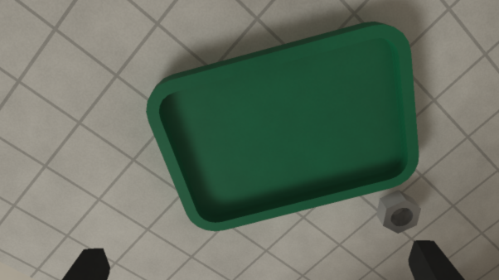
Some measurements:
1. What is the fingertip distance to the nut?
Approx. 118 mm.
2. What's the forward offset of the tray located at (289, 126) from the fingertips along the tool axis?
Approx. 73 mm.
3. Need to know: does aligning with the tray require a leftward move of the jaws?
No.
